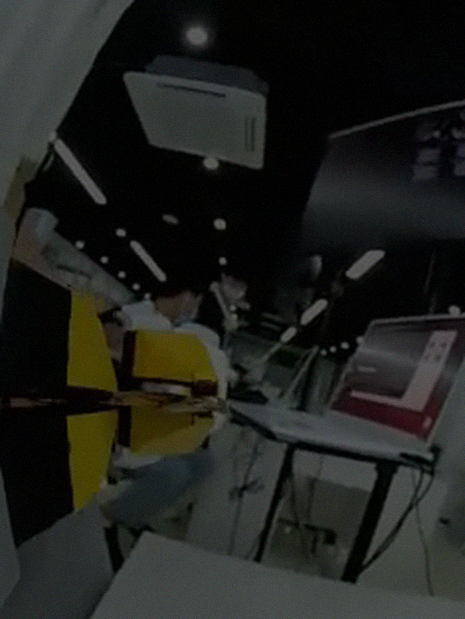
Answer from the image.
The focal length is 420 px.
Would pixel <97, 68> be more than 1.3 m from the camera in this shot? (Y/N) Y
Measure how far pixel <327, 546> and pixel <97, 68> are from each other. 3.76 m
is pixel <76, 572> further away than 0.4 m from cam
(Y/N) N
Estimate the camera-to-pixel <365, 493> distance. 1.77 m
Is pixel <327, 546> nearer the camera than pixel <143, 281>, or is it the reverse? pixel <327, 546>
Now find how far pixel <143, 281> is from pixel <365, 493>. 4.59 m
